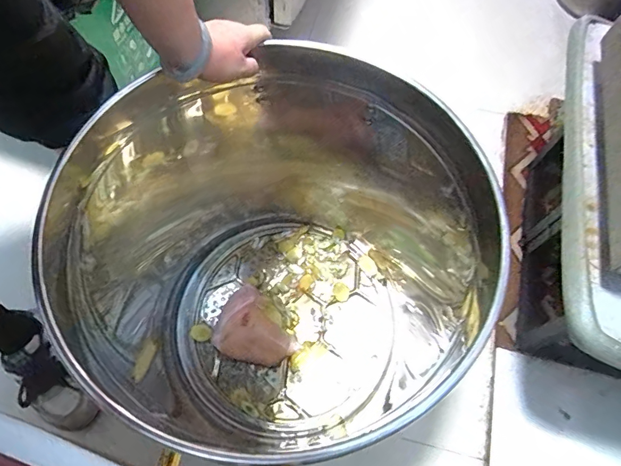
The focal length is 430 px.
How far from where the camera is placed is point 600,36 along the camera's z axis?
72.9 cm

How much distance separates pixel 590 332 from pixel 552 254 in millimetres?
384

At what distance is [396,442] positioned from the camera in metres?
0.781

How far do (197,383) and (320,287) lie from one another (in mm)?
297

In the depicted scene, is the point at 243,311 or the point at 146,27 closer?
the point at 146,27

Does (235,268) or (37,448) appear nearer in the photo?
(37,448)

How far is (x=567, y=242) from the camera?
0.568 meters

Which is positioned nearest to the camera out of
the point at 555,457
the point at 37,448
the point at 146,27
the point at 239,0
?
the point at 37,448

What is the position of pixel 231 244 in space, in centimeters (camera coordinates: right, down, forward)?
(-16.9, 2.4, 91.2)

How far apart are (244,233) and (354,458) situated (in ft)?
1.616

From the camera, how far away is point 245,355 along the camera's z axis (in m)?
0.775

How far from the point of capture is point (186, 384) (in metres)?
0.790

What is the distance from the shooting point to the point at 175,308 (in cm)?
85.0

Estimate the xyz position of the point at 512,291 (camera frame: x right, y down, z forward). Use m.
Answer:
(0.436, 0.127, 0.919)

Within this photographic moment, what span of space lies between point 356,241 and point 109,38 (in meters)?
0.621

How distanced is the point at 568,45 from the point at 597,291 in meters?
0.561

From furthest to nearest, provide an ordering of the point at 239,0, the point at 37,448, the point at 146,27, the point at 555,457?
the point at 239,0, the point at 555,457, the point at 146,27, the point at 37,448

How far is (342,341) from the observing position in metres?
0.828

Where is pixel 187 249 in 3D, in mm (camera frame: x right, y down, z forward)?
(-265, 36, 916)

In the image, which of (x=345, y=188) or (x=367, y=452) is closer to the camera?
(x=367, y=452)

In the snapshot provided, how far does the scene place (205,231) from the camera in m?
0.937

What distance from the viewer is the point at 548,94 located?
100.4 cm

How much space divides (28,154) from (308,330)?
77.1cm
